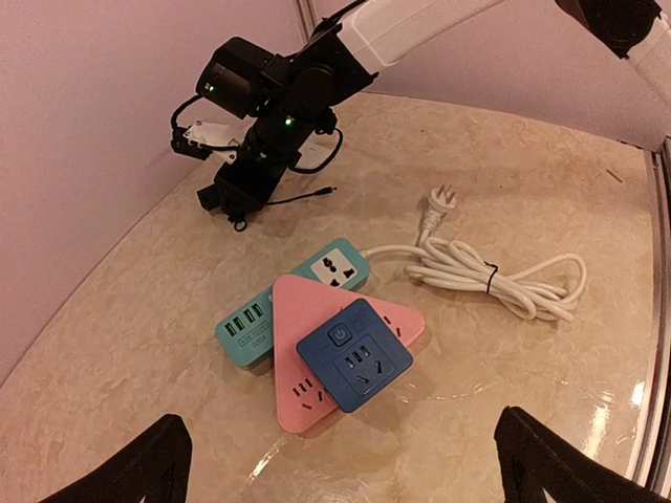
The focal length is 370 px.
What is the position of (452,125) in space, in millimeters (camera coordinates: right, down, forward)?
(186, -204, 553)

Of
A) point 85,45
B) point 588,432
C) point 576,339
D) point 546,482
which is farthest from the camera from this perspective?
point 85,45

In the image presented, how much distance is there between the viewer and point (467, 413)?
0.900 ft

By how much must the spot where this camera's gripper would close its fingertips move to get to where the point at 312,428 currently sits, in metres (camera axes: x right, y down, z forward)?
(-0.022, 0.100, 0.199)

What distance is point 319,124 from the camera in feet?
1.15

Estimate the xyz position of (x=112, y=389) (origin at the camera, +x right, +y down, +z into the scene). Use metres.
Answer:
(-0.256, 0.157, 0.350)

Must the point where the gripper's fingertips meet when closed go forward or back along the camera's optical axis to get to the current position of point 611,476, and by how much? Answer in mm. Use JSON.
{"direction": "back", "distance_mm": 43}

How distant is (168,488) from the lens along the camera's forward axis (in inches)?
3.11

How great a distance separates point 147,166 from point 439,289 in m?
0.48

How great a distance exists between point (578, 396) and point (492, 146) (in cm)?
37.3

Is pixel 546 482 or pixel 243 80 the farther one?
pixel 243 80

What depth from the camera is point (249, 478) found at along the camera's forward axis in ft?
0.89

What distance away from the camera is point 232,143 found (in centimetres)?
39.1

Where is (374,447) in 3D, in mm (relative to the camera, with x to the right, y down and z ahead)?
(31, 160, 272)

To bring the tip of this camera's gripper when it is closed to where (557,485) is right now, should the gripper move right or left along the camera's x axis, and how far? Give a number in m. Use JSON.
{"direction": "right", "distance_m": 0.047}

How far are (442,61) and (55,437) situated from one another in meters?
0.86

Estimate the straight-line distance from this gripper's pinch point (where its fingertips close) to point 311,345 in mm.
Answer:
146

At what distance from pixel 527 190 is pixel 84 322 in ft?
2.04

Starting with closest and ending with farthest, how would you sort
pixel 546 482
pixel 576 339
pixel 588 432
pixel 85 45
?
pixel 546 482
pixel 588 432
pixel 576 339
pixel 85 45

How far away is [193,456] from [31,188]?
0.41 m

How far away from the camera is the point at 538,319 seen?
0.31 m

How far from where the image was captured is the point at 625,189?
39.5 cm

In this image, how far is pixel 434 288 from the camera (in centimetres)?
36.3

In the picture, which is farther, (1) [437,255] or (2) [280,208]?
(2) [280,208]

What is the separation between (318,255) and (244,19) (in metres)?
0.51

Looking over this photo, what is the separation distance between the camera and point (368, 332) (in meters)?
0.24

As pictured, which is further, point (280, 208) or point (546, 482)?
point (280, 208)
